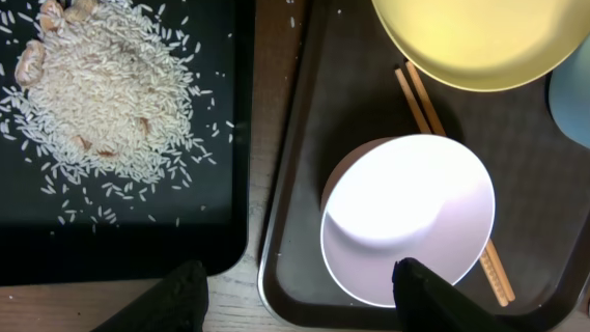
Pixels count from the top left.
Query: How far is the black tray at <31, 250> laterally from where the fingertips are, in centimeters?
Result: Left by 17.0 cm.
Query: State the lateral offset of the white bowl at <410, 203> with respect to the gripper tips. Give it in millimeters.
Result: Right by 87 mm.
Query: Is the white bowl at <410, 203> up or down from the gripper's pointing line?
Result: Down.
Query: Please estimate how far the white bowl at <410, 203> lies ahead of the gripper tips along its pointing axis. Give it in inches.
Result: 5.8 in.
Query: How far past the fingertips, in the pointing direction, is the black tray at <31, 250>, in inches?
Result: 3.7 in.
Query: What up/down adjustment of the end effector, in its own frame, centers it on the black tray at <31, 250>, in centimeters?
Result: Down by 7.5 cm.
